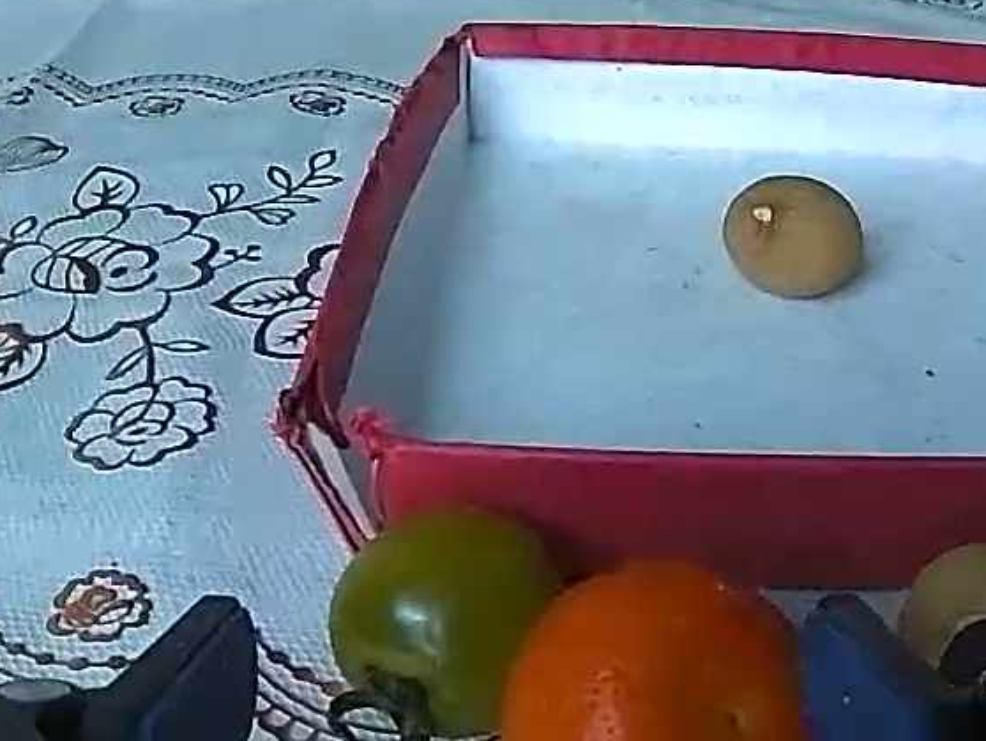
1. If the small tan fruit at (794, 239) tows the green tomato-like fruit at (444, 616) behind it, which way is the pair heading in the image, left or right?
Right.
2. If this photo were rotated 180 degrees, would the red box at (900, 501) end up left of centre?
Yes.
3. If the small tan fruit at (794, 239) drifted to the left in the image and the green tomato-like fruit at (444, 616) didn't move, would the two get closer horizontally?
Yes.
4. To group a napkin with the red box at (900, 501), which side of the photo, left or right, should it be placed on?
Right.
